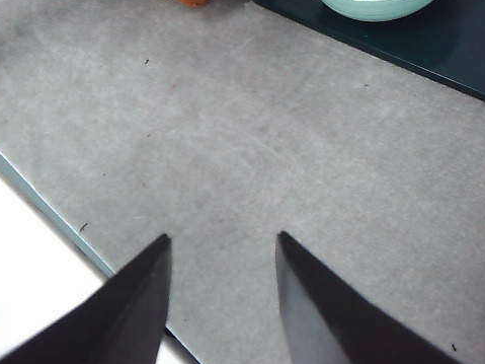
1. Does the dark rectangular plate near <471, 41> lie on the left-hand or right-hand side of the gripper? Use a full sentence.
With respect to the fingers, the dark rectangular plate near <471, 41> is located on the right.
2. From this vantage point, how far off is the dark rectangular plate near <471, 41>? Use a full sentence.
The estimated depth of the dark rectangular plate near <471, 41> from the camera is 0.328 m.
